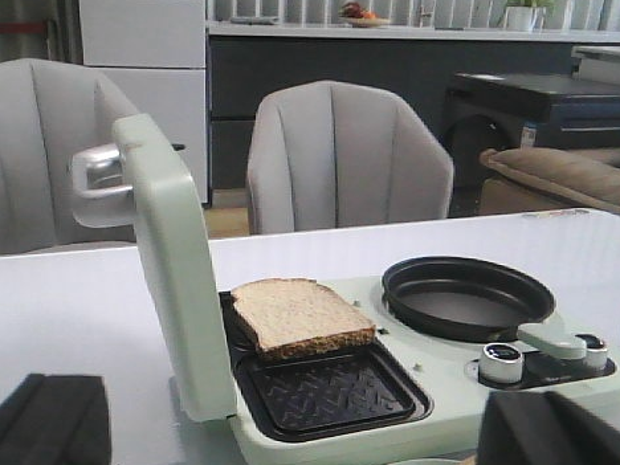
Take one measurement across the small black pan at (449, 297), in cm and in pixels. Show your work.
Real size ≈ 15.7 cm
Edge pixels: (384, 289), (552, 310)
Apparent size = √((552 - 384)² + (310 - 289)²) = 169 px
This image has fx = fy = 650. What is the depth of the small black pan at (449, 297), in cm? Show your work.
Depth = focal length · real size / apparent size = 650 · 15.7 / 169 = 60.4 cm
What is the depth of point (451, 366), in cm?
53.3
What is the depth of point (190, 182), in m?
0.338
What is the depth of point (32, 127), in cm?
162.6
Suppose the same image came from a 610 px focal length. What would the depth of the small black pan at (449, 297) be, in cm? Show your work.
Depth = focal length · real size / apparent size = 610 · 15.7 / 169 = 56.7 cm
